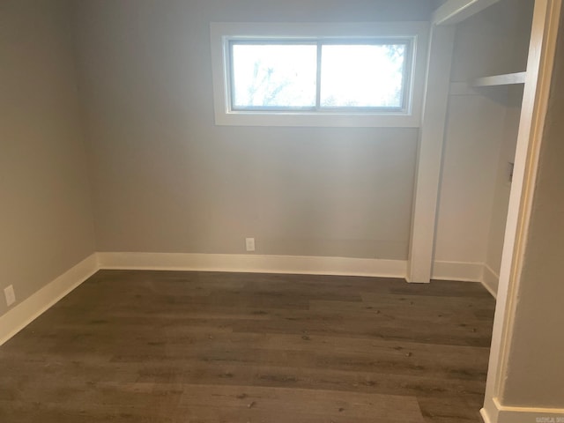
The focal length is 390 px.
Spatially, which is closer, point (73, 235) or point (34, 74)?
point (34, 74)

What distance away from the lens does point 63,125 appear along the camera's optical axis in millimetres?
3035

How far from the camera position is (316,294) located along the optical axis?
122 inches

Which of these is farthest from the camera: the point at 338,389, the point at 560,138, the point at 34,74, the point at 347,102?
the point at 347,102

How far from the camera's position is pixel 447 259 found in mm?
3336

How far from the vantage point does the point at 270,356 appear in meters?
2.35

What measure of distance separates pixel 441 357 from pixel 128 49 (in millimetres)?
3141

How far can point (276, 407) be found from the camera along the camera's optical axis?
6.41 ft

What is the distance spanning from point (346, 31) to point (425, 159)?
1.15m

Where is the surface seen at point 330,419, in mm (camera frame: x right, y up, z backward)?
(230, -997, -1879)

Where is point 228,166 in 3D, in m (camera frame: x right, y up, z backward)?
(-0.45, 0.37, -3.30)

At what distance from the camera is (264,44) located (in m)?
3.14

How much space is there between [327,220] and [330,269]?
44cm

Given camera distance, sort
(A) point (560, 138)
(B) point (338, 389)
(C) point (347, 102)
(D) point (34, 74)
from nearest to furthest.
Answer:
(A) point (560, 138) → (B) point (338, 389) → (D) point (34, 74) → (C) point (347, 102)

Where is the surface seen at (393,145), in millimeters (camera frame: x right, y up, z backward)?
(898, 529, -3166)

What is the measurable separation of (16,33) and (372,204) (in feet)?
9.21

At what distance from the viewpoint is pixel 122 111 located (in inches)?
127

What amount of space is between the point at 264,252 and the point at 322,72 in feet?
5.20

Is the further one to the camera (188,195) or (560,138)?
(188,195)

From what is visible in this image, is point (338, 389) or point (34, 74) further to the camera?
point (34, 74)

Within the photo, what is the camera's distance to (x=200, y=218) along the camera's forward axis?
3432mm

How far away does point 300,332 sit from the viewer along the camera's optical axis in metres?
2.59

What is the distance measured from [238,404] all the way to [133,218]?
2054 mm
